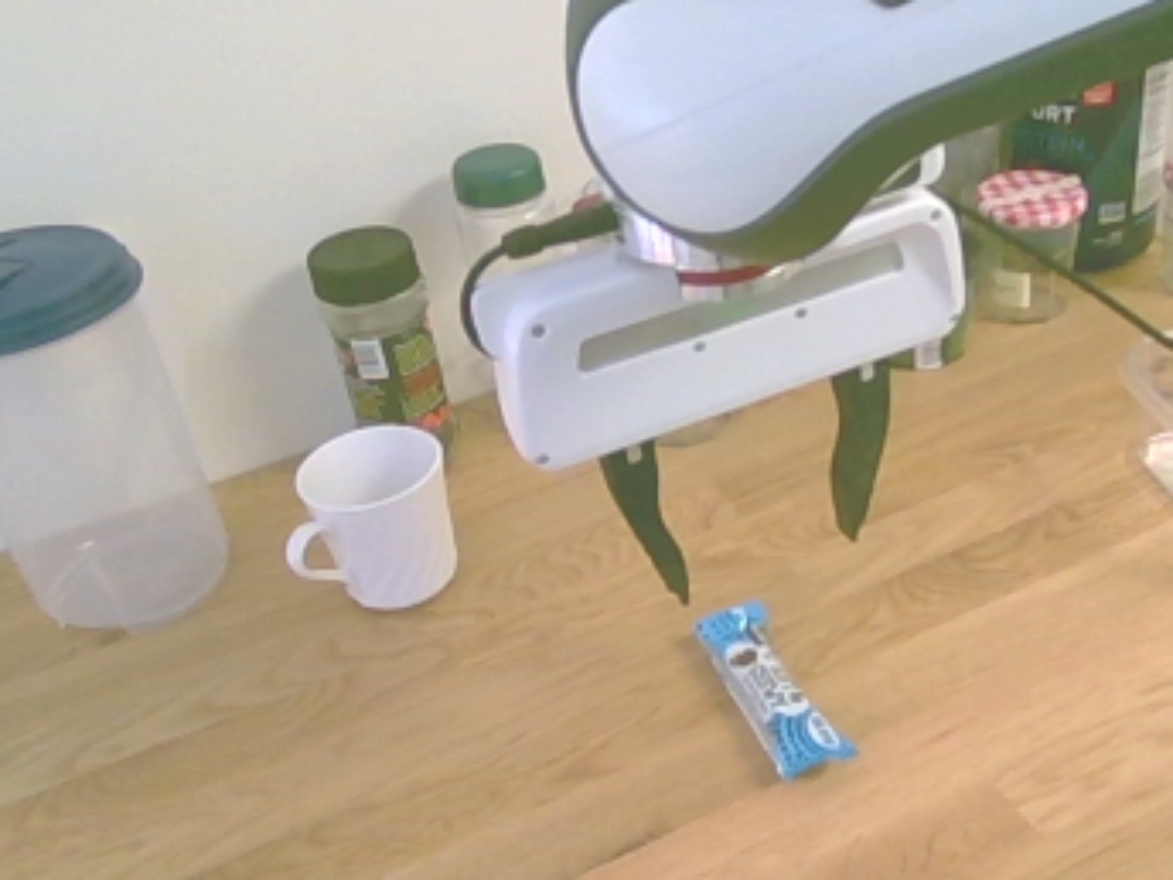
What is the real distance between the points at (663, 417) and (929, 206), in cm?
13.7
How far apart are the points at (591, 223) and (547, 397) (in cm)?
6.9
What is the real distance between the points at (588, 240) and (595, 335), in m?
0.036
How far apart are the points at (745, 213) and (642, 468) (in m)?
0.225
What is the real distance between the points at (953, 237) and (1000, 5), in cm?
25.6
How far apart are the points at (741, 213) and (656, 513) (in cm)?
24.4
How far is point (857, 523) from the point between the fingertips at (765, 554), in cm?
4.6
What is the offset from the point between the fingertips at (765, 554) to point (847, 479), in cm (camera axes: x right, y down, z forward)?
3.8, -3.5, -1.9
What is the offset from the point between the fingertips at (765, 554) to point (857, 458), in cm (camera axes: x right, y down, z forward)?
4.2, -4.4, -2.3
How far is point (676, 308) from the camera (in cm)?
52.4
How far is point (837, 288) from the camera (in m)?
0.547
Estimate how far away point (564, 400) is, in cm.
52.2
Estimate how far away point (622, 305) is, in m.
0.510
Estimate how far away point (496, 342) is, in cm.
51.4
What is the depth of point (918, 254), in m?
0.553
